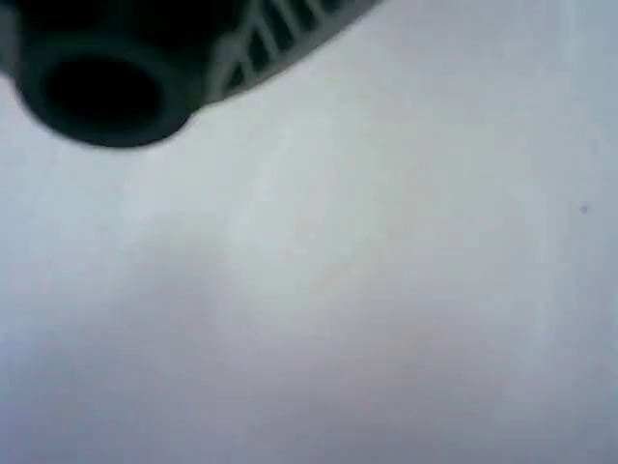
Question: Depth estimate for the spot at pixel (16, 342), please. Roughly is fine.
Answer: 0.20 m.

